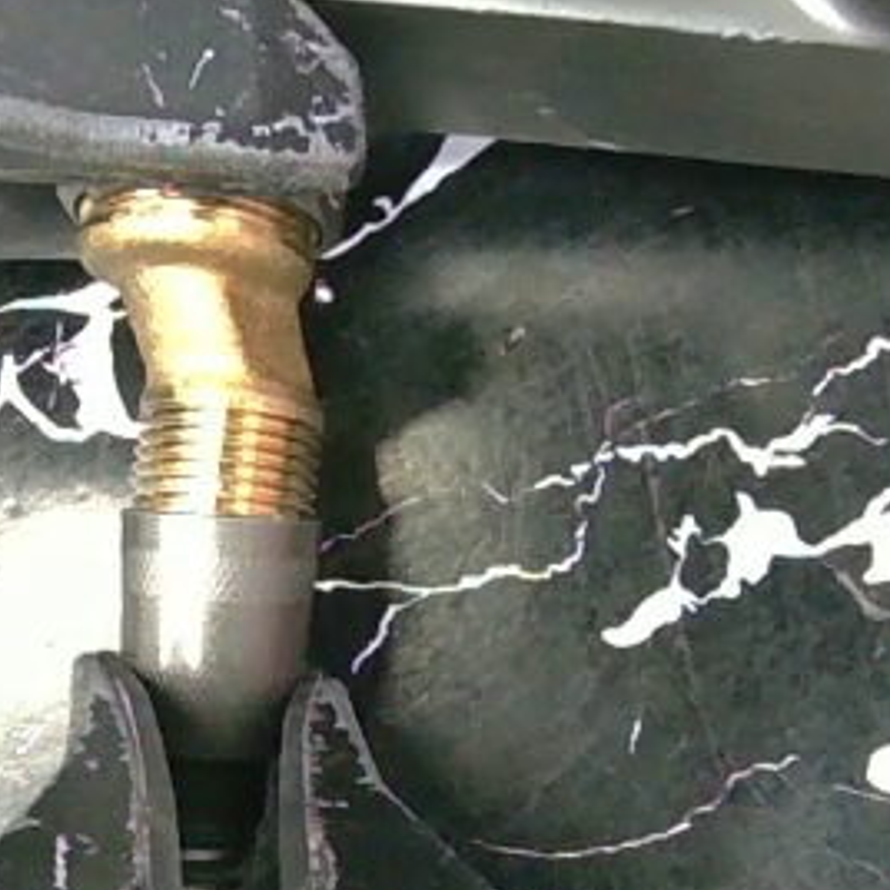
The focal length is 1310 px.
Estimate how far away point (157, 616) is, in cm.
13.3
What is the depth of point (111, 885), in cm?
8.6
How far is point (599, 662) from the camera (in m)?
0.16
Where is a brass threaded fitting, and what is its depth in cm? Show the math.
Location: (210, 273)
Opposite edges: (198, 196), (204, 511)
Apparent size = sqrt((204 - 198)^2 + (511 - 196)^2) = 315 px
Real size ≈ 3.1 cm
Depth = focal length * real size / apparent size = 1310 * 3.1 / 315 = 12.9 cm
